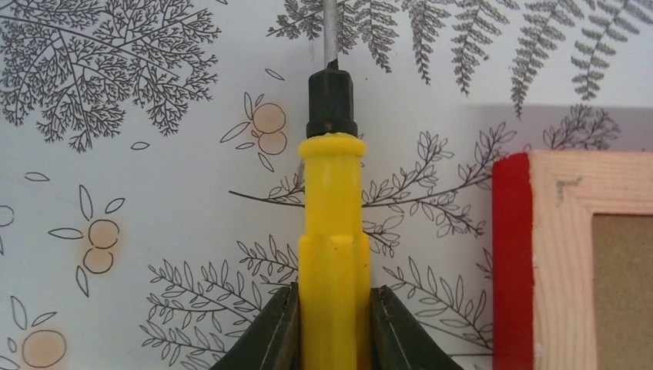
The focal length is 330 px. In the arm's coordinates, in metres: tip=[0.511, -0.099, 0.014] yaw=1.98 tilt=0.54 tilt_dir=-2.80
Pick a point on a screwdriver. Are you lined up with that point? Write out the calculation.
Screwdriver: at (334, 277)
Spot straight below the gripper: (334, 304)
Gap right in the picture ~ 0.000 m
Gap up in the picture ~ 0.010 m
Picture right, in the arm's axes = (cos(yaw), sin(yaw)) = (cos(1.98), sin(1.98)) = (-0.398, 0.917)
Picture up, in the arm's axes = (-sin(yaw), cos(yaw)) = (-0.917, -0.398)
Move = gap right * picture right + gap up * picture up = 0.000 * (-0.398, 0.917) + 0.010 * (-0.917, -0.398) = (-0.009, -0.004) m
New position = tip + move = (0.511, -0.099) + (-0.009, -0.004) = (0.502, -0.103) m
Length of the move = sqrt((-0.009)**2 + (-0.004)**2) = 0.010 m
Lined up (within 0.02 m)? 0.010 < 0.02, so yes
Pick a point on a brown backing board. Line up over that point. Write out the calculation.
Brown backing board: at (622, 233)
Spot straight below the gripper: (334, 304)
Gap right in the picture ~ 0.077 m
Gap up in the picture ~ 0.019 m
Picture right, in the arm's axes = (cos(yaw), sin(yaw)) = (cos(1.98), sin(1.98)) = (-0.398, 0.917)
Picture up, in the arm's axes = (-sin(yaw), cos(yaw)) = (-0.917, -0.398)
Move = gap right * picture right + gap up * picture up = 0.077 * (-0.398, 0.917) + 0.019 * (-0.917, -0.398) = (-0.048, 0.063) m
New position = tip + move = (0.511, -0.099) + (-0.048, 0.063) = (0.463, -0.036) m
Length of the move = sqrt((-0.048)**2 + 0.063**2) = 0.079 m
Lined up to begin with (within 0.02 m)? 0.079 >= 0.02, so no
